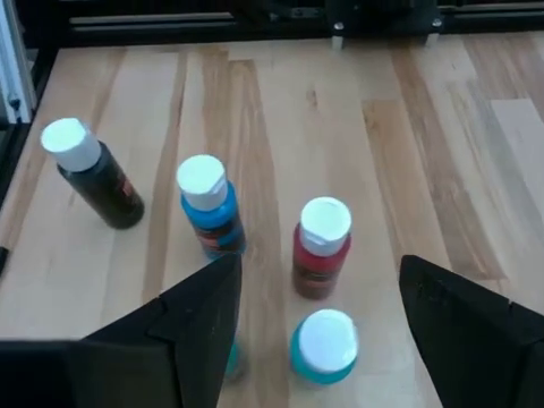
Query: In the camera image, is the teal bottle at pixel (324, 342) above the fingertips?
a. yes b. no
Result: b.
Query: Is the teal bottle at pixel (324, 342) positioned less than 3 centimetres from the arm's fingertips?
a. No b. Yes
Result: a.
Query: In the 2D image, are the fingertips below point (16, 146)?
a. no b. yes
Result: b.
